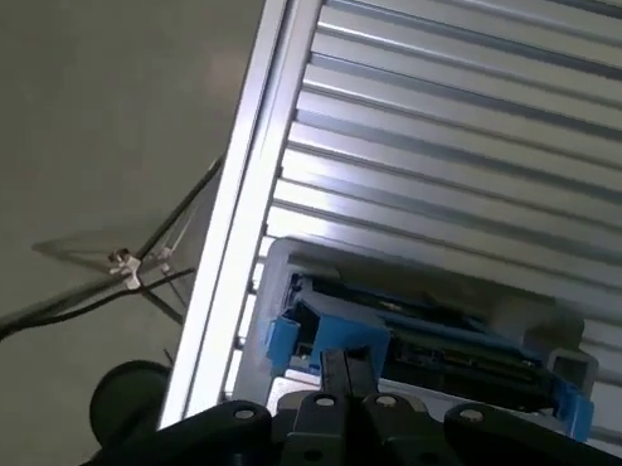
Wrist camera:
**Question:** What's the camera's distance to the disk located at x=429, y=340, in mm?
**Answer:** Looks like 196 millimetres.

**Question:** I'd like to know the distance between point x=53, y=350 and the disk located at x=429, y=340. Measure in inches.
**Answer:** It comes to 45.7 inches.

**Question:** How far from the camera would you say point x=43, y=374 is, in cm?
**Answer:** Roughly 113.9 centimetres.

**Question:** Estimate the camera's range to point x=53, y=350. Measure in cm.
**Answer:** It's 113.7 centimetres away.

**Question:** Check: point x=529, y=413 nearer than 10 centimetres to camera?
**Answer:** no

